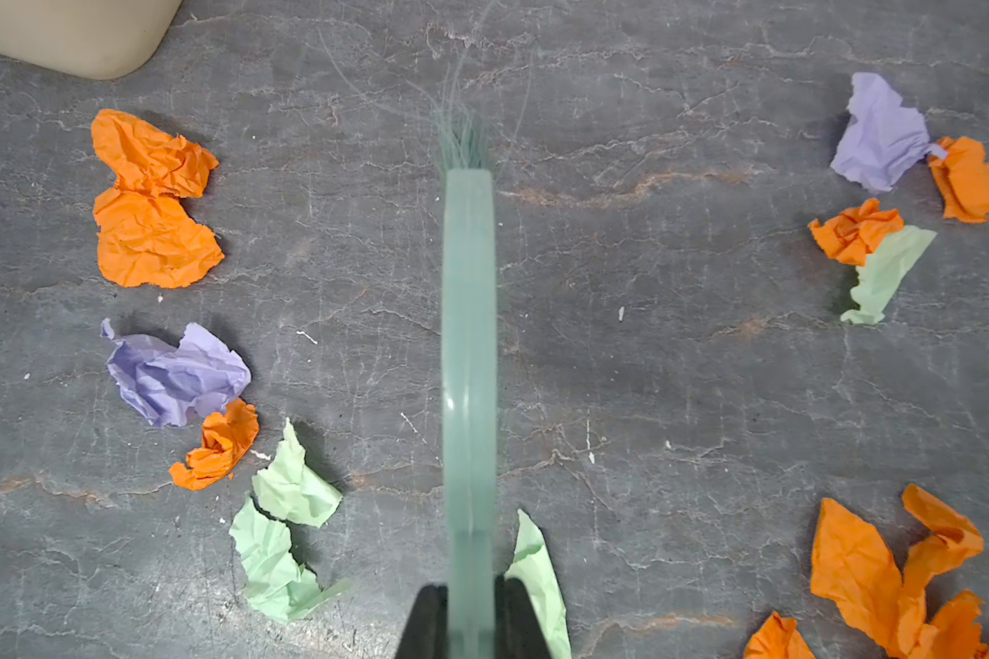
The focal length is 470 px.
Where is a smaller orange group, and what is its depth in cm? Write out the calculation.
Position in the image: (157, 248)
Edge pixels: (155, 127), (160, 286)
Span in the image = sqrt((160 - 155)^2 + (286 - 127)^2) = 159 px
True span: about 9.8 cm
Depth = focal length * true span / span in the image = 470 * 9.8 / 159 = 29.0 cm
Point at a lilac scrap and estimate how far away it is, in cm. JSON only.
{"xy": [172, 381], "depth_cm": 28.6}
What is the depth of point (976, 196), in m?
0.308
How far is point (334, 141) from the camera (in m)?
0.328
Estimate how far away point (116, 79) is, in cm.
33.9
